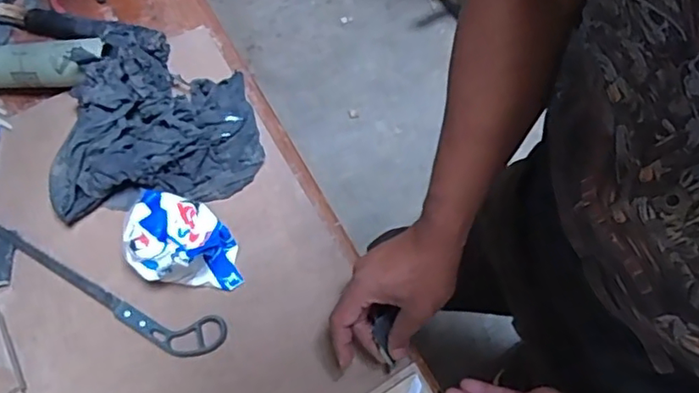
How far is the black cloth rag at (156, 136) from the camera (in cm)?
67.8
